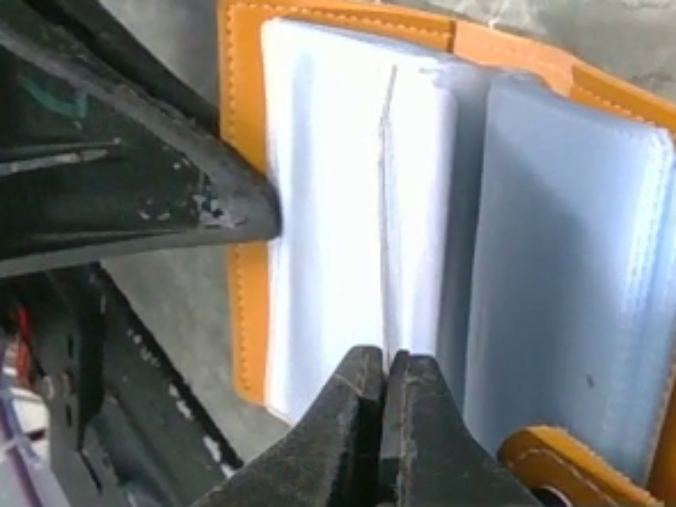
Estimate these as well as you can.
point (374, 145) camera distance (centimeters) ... 18.7
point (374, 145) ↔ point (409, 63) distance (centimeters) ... 1.9
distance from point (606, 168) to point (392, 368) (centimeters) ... 3.9
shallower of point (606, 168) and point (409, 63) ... point (606, 168)
